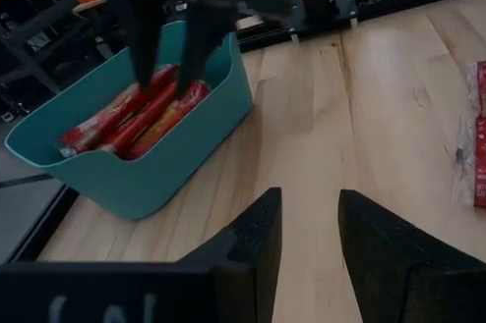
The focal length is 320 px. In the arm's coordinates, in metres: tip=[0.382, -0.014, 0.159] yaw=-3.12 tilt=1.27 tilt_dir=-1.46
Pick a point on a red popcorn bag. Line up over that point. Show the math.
Red popcorn bag: pixel (80, 140)
Going straight down, the gripper lands: below the image
Offset right in the image: about -0.264 m
Offset up in the image: about 0.207 m
Image right, in the arm's axes = (cos(yaw), sin(yaw)) = (cos(-3.12), sin(-3.12)) = (-1.000, -0.022)
Image up, in the arm's axes = (-sin(yaw), cos(yaw)) = (0.022, -1.000)
Move = offset right * image right + offset up * image up = -0.264 * (-1.000, -0.022) + 0.207 * (0.022, -1.000) = (0.269, -0.201) m
Goal = tip + move = (0.382, -0.014) + (0.269, -0.201) = (0.651, -0.215) m
Distance to move = sqrt(0.269^2 + (-0.201)^2) = 0.336 m
Lined up before the move (within 0.02 m)? 0.336 >= 0.02, so no
